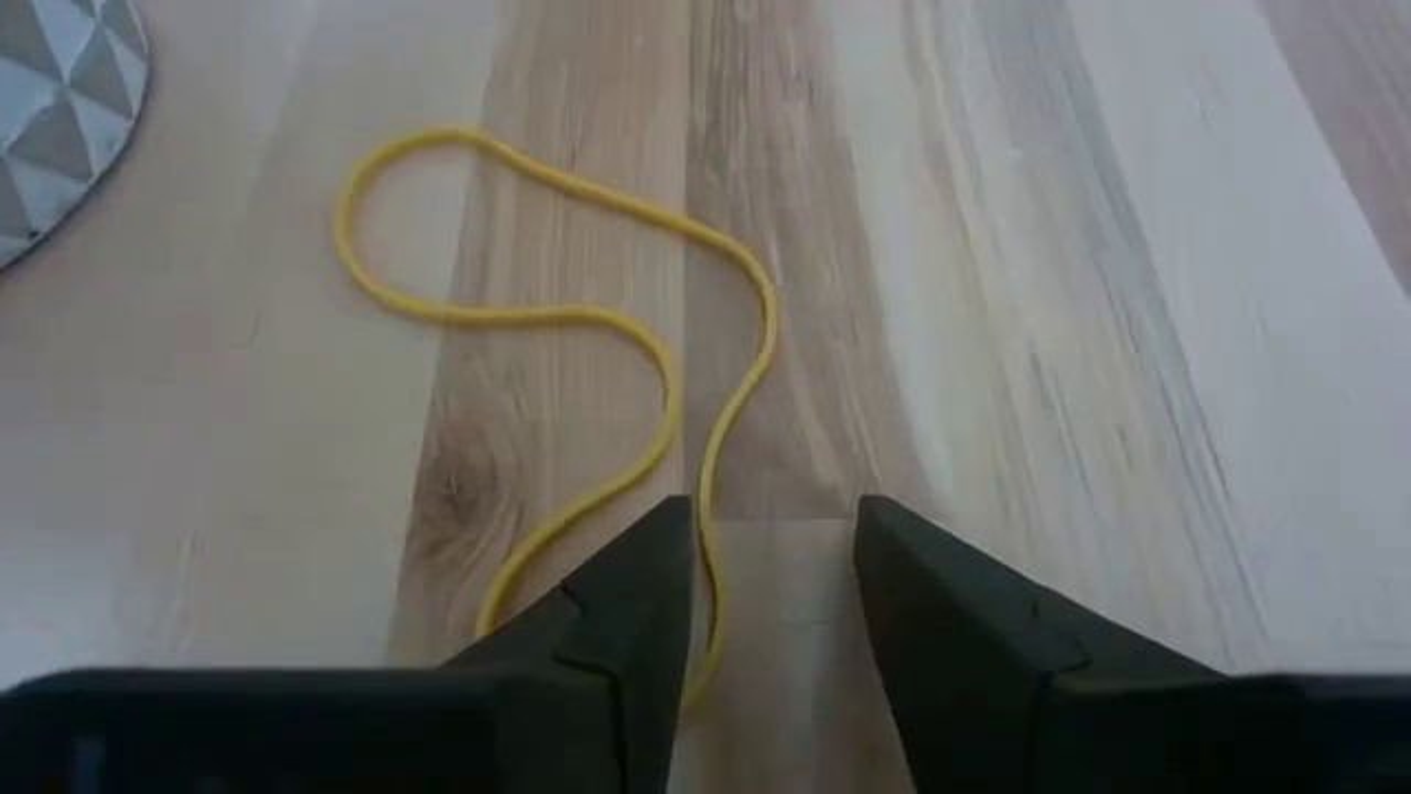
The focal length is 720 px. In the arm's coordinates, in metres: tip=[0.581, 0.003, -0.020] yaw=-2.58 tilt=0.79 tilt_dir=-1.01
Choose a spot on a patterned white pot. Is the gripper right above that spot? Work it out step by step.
Patterned white pot: pixel (76, 69)
Where the gripper would land: (777, 523)
Error right in the image: about -0.125 m
Error up in the image: about 0.077 m
Image right, in the arm's axes = (cos(yaw), sin(yaw)) = (cos(-2.58), sin(-2.58)) = (-0.846, -0.533)
Image up, in the arm's axes = (-sin(yaw), cos(yaw)) = (0.533, -0.846)
Move = error right * image right + error up * image up = -0.125 * (-0.846, -0.533) + 0.077 * (0.533, -0.846) = (0.147, 0.001) m
Goal = tip + move = (0.581, 0.003) + (0.147, 0.001) = (0.728, 0.004) m
Distance to move = sqrt(0.147^2 + 0.001^2) = 0.147 m
Lined up (within 0.02 m)? 0.147 >= 0.02, so no
